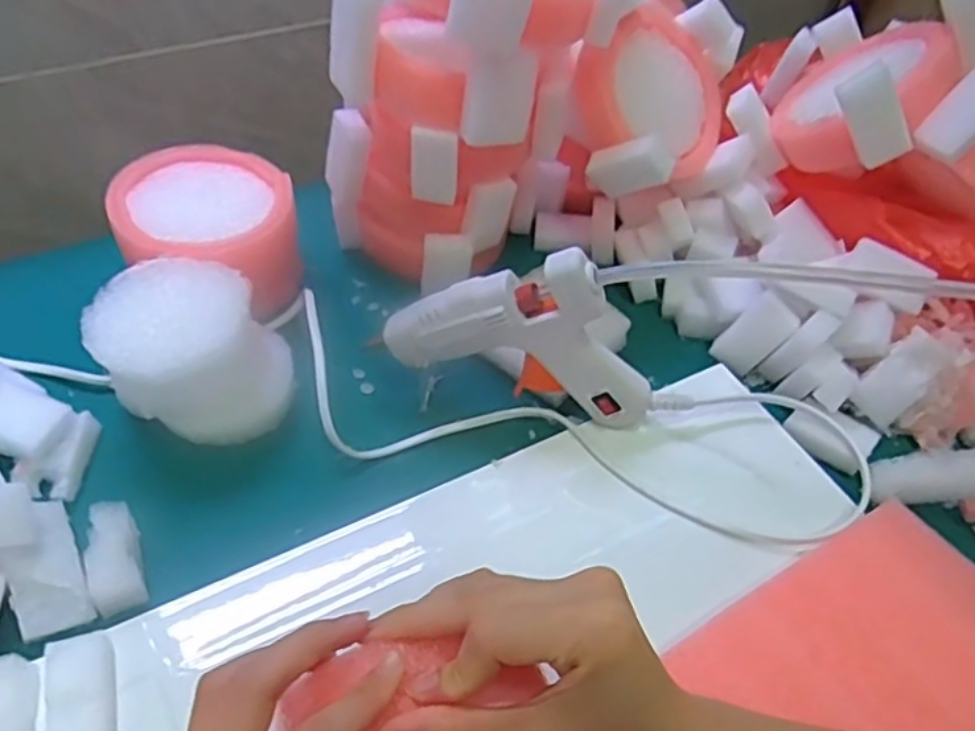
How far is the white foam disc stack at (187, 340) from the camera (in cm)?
41.3
